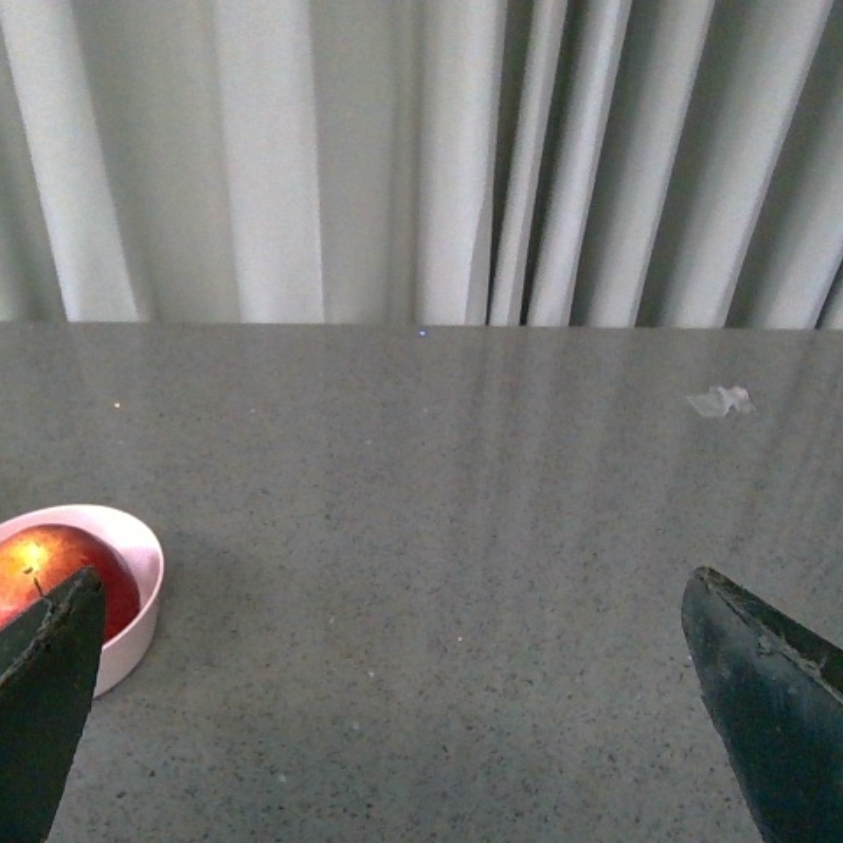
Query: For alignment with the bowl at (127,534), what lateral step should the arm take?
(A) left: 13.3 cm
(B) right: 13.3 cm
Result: A
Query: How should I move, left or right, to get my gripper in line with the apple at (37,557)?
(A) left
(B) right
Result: A
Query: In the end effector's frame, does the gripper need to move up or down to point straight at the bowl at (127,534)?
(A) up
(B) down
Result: B
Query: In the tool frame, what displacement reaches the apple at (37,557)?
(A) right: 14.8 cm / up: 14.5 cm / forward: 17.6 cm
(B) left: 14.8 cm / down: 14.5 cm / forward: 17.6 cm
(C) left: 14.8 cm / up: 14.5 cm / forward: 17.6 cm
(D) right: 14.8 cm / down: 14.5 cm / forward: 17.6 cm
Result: B
